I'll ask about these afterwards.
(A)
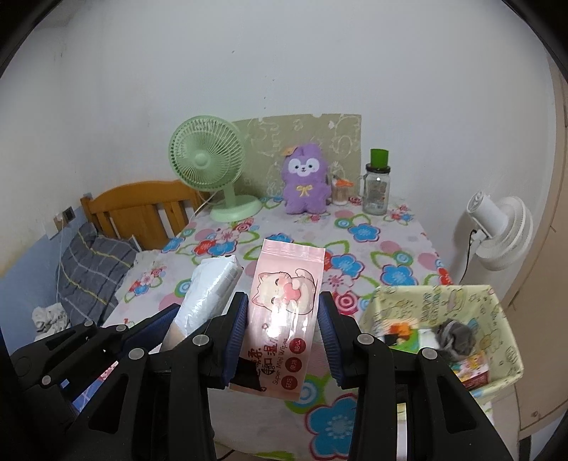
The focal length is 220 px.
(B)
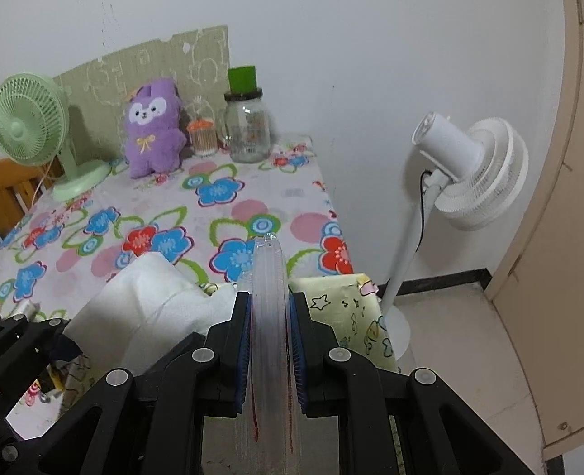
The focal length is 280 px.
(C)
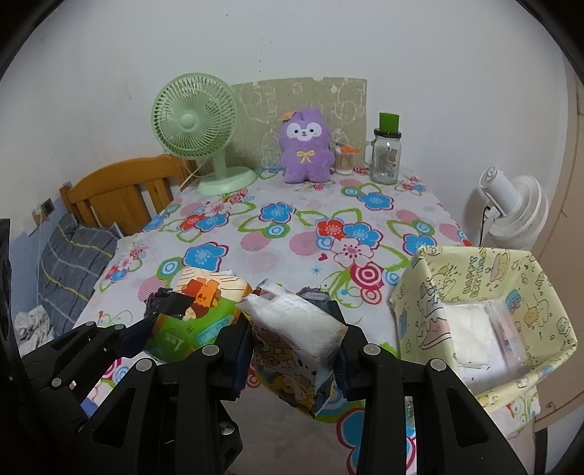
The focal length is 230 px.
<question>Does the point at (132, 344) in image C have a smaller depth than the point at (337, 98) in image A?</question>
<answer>Yes.</answer>
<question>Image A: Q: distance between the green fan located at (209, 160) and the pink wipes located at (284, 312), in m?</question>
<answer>Approx. 0.483 meters.</answer>
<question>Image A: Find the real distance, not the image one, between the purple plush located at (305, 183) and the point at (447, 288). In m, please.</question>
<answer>Approx. 0.461 meters.</answer>
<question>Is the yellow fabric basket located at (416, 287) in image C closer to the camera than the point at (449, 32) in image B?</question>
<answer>Yes.</answer>
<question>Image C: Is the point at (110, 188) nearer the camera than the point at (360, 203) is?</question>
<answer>No.</answer>
